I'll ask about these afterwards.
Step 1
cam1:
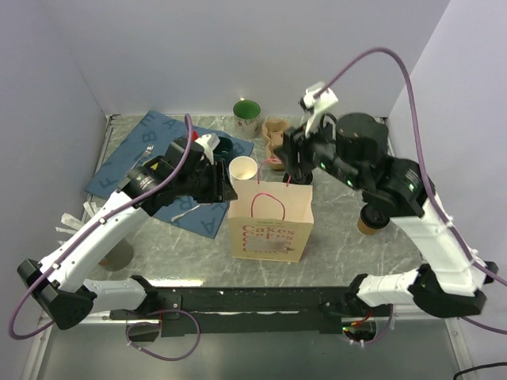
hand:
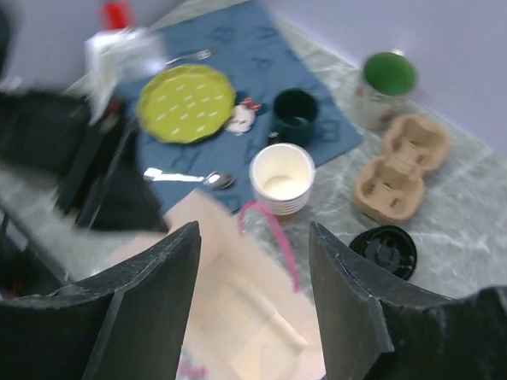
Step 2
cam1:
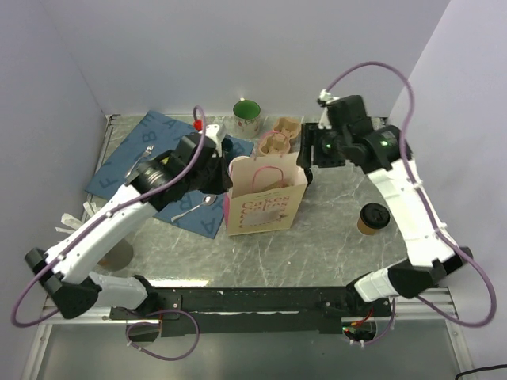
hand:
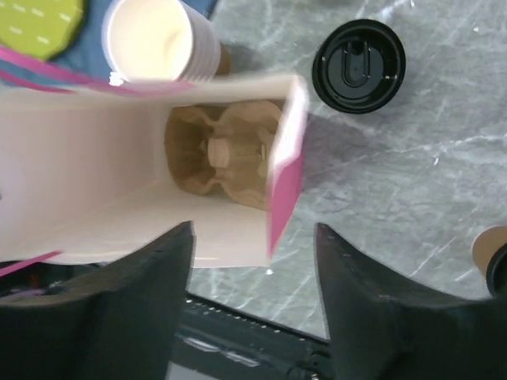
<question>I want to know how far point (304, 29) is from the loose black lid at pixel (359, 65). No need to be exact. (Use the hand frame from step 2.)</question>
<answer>roughly 112 mm</answer>
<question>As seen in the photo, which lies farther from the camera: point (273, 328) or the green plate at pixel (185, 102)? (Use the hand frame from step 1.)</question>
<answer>the green plate at pixel (185, 102)</answer>
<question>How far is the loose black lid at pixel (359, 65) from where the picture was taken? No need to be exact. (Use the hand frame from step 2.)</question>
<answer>roughly 342 mm</answer>
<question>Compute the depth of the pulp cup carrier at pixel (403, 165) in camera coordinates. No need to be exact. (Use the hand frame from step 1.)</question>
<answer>roughly 572 mm</answer>
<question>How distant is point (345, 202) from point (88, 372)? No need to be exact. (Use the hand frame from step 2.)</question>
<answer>roughly 402 mm</answer>
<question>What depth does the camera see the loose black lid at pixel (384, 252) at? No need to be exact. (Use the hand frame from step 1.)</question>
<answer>roughly 507 mm</answer>
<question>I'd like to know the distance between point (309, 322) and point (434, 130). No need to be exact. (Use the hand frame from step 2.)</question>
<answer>roughly 308 mm</answer>
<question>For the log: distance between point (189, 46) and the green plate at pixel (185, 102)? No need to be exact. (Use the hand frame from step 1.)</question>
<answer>roughly 166 mm</answer>
